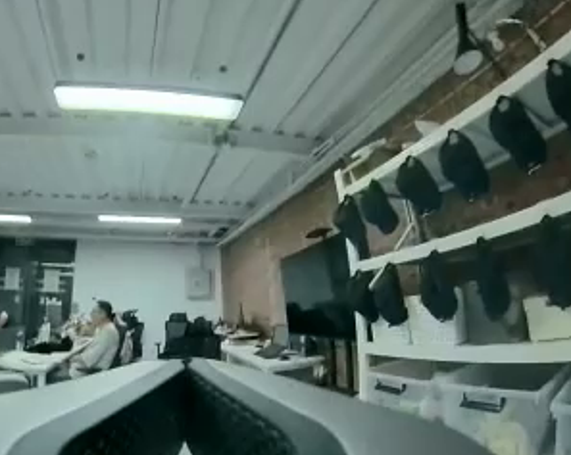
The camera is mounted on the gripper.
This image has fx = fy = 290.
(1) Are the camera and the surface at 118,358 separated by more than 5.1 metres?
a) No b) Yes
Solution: a) No
